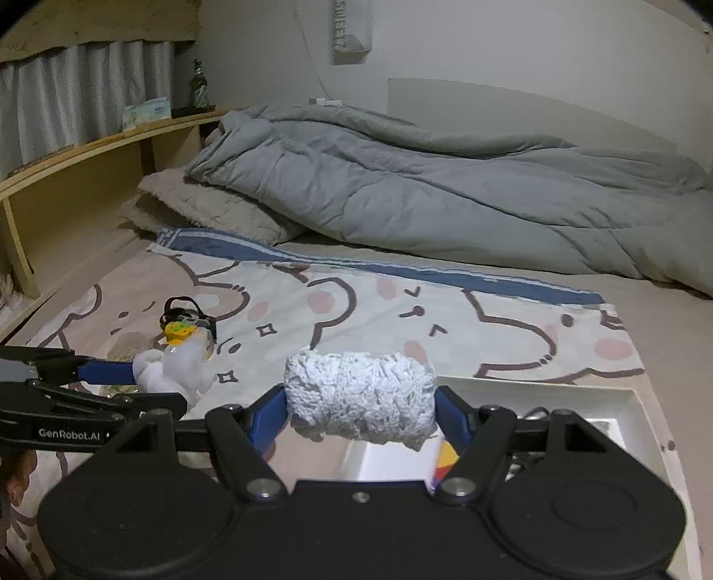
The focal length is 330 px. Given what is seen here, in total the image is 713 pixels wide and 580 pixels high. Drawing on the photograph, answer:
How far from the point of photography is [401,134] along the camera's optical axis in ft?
2.79

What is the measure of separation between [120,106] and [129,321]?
3.042 feet

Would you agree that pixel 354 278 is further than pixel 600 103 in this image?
No

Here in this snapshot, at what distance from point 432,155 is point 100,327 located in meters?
0.91

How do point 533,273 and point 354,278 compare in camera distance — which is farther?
point 533,273

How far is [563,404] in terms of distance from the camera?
315 mm

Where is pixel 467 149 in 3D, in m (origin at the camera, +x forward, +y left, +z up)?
(0.847, -0.298, 0.463)

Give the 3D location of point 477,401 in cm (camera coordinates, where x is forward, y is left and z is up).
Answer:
(33.4, -12.3, -9.9)

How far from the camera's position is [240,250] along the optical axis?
0.64 metres

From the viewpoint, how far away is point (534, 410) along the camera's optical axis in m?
0.29

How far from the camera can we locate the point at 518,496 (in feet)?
0.16

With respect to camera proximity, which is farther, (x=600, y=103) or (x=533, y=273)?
(x=600, y=103)

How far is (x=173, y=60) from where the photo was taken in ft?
3.34

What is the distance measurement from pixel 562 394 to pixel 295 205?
617mm

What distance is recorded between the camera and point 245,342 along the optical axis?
45.4 cm

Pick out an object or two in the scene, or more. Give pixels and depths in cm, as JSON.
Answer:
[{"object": "white tray", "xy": [614, 401], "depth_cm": 29.9}]

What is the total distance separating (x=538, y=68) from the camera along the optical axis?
0.80 meters

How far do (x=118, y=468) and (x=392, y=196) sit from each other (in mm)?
718
